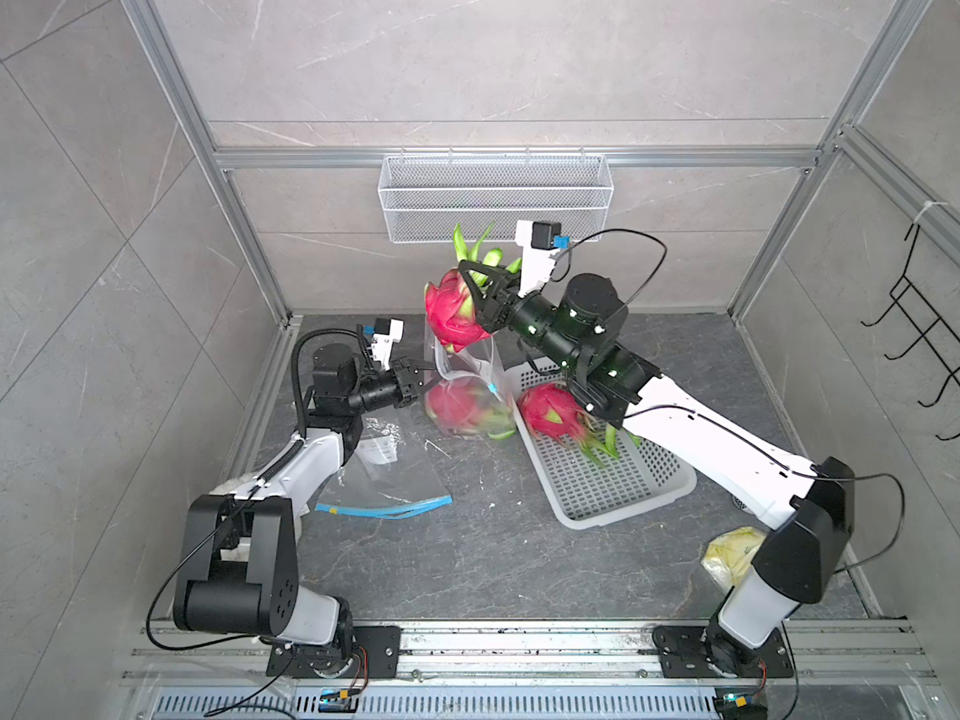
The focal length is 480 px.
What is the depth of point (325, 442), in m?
0.62
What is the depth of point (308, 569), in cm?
83.7
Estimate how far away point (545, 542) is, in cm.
86.3
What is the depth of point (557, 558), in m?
0.84
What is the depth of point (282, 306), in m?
1.23
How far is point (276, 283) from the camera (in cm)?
119.5
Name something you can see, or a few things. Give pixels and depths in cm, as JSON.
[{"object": "zip-top bag with blue seal", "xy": [388, 475], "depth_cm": 94.3}]
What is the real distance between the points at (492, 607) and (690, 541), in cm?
37.7
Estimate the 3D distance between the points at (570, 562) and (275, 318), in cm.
93.3
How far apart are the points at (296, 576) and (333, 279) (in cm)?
83.7
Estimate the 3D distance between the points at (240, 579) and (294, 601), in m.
0.06
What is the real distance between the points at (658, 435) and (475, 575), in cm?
47.7
